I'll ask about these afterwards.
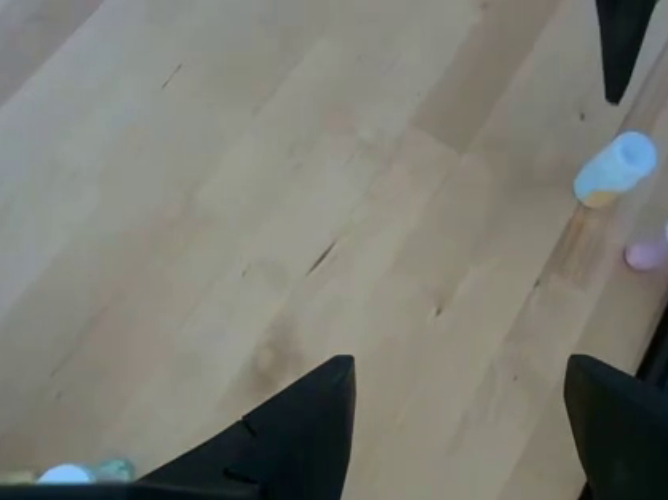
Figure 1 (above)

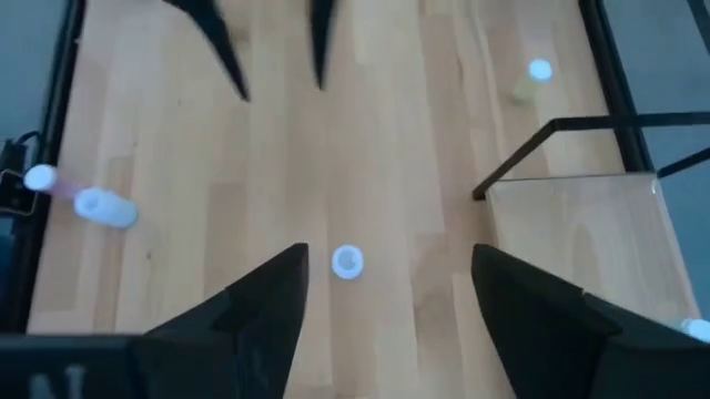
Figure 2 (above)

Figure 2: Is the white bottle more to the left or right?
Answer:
left
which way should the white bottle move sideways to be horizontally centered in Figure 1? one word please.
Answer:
left
